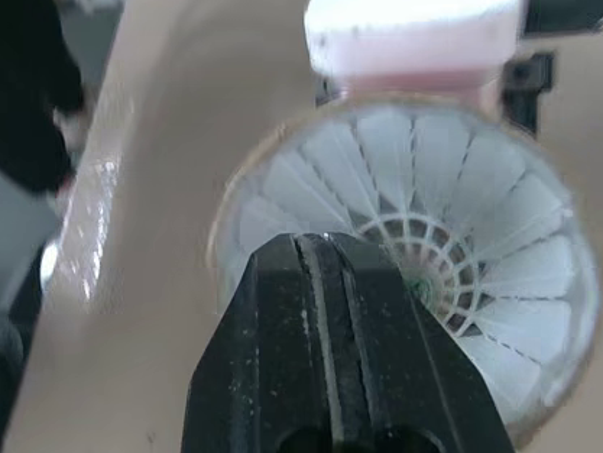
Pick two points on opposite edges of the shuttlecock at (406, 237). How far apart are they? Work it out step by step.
Physical size ~ 7.2 cm
Endpoints: (241, 166), (596, 319)
Apparent size = sqrt((596 - 241)**2 + (319 - 166)**2) = 387 px
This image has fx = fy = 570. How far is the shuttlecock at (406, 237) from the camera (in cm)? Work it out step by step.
Depth = focal length * physical size / apparent size = 570 * 7.2 / 387 = 10.6 cm
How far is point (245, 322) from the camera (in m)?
0.07
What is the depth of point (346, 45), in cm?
13.0
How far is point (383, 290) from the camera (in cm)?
7.0
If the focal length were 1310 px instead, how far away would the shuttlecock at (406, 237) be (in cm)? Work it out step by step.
Depth = focal length * physical size / apparent size = 1310 * 7.2 / 387 = 24.4 cm
